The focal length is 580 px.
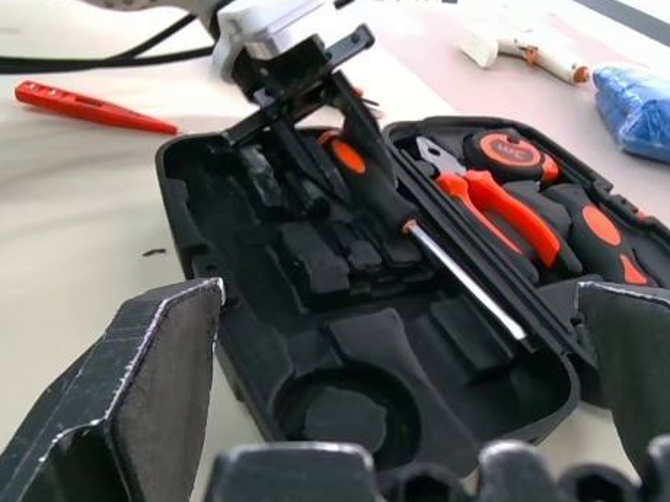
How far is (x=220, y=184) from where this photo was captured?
345mm

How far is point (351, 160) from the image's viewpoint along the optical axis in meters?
0.331

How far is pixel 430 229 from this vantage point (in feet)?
1.062

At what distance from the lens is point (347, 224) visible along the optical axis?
0.320 m

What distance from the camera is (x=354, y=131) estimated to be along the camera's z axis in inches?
13.03

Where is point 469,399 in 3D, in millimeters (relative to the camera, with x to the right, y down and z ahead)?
(59, 65, 247)

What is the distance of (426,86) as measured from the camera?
56.9 centimetres

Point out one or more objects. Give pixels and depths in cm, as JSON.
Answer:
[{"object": "orange-and-black screwdriver", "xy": [379, 185], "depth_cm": 32.4}]

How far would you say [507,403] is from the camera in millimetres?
249

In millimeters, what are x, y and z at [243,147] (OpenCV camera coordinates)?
(-53, -61, 349)

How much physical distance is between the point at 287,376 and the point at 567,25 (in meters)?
0.839

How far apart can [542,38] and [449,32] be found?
118 mm

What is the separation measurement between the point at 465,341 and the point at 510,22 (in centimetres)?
70.9

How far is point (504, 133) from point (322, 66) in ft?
0.615

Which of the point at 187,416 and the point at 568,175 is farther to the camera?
the point at 568,175

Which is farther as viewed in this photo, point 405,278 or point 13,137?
point 13,137

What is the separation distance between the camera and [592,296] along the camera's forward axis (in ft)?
0.312
